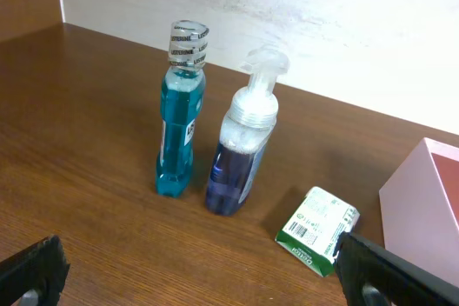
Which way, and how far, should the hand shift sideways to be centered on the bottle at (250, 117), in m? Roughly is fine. Right: 0.04 meters
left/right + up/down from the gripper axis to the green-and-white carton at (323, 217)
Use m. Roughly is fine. Right: 0.12 meters, down: 0.12 meters
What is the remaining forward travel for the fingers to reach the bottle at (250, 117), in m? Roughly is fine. 0.15 meters
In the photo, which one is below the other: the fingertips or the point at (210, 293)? The point at (210, 293)
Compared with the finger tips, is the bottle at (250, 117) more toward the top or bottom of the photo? Top
